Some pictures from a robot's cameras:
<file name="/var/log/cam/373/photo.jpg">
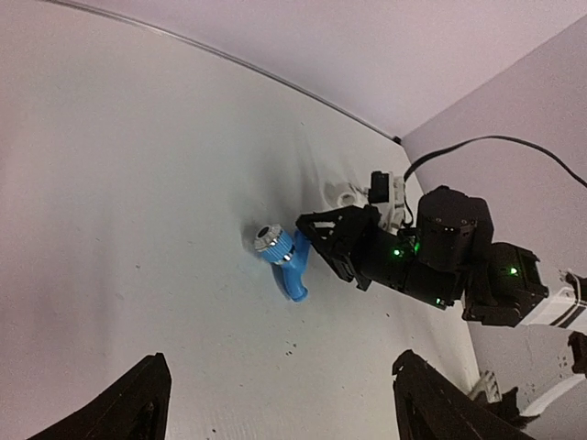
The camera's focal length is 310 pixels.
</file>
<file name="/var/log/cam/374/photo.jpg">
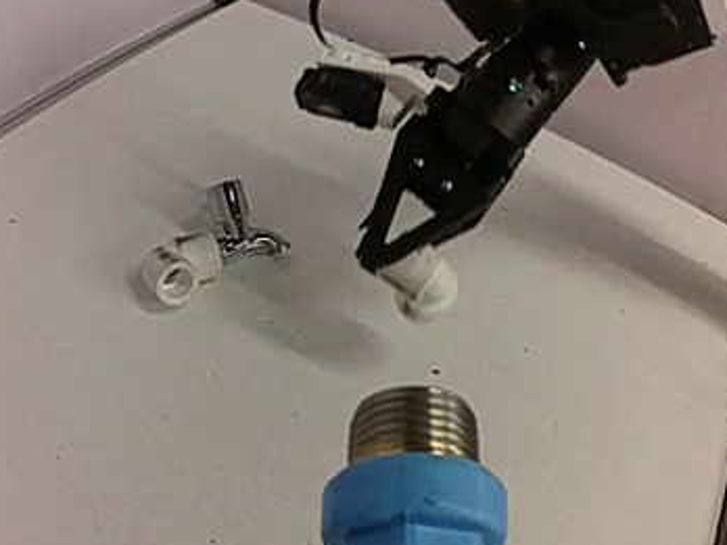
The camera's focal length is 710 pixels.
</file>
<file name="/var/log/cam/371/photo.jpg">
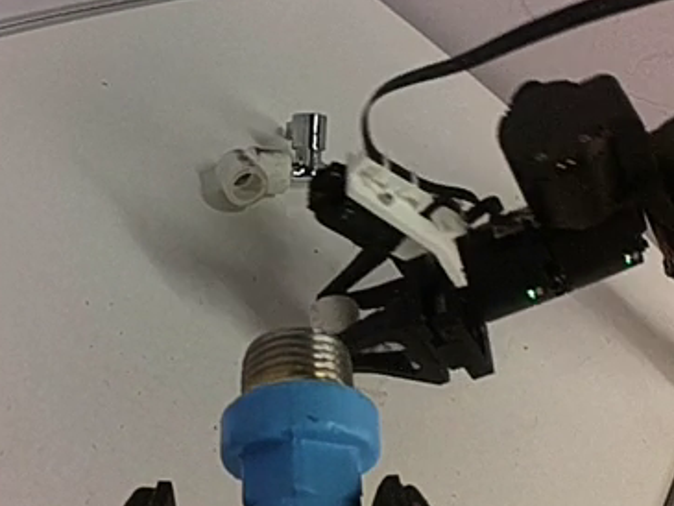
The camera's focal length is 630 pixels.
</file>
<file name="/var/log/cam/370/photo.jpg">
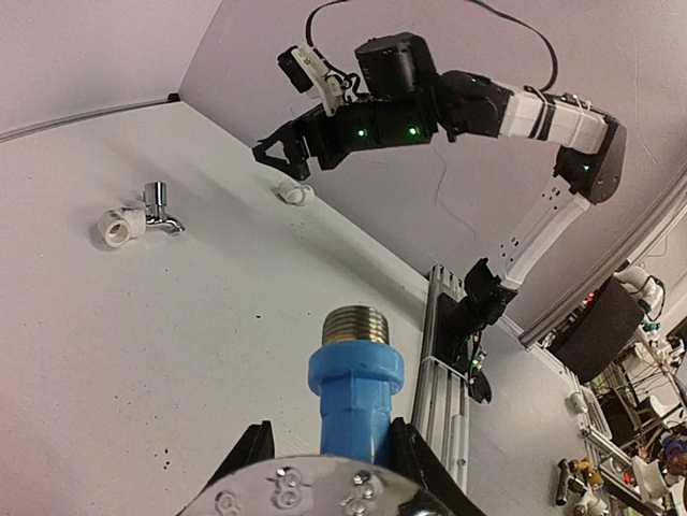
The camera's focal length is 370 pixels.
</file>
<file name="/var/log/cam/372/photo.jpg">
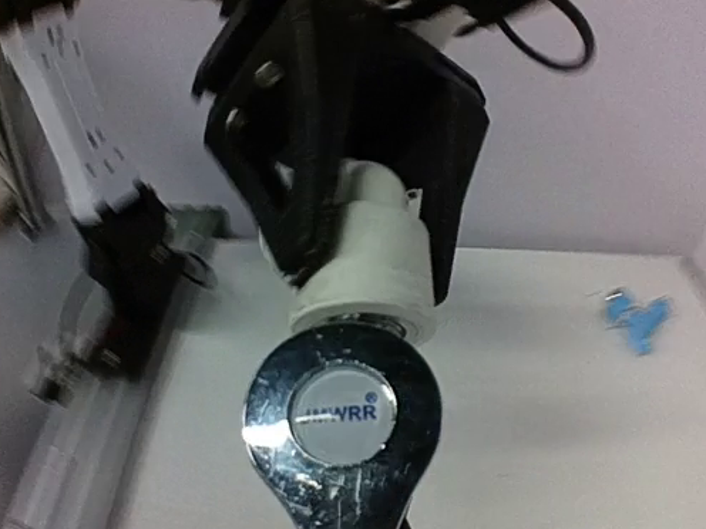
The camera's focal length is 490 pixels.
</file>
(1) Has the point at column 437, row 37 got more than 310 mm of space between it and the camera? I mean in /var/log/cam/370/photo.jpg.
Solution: Yes.
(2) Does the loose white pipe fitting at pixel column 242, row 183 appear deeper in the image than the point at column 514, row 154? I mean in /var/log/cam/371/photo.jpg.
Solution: Yes.
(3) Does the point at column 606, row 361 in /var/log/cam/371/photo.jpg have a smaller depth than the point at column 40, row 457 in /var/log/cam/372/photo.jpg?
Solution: No.
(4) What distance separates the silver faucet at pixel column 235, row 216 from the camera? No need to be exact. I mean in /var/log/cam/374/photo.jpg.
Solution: 535 mm.
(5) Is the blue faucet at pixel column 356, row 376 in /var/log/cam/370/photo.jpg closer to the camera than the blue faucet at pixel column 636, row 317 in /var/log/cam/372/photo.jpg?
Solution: Yes.
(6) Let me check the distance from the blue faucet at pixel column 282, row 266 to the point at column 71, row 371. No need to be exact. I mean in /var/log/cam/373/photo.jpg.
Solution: 242 mm.
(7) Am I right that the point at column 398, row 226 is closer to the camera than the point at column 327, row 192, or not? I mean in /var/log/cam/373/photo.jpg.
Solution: Yes.
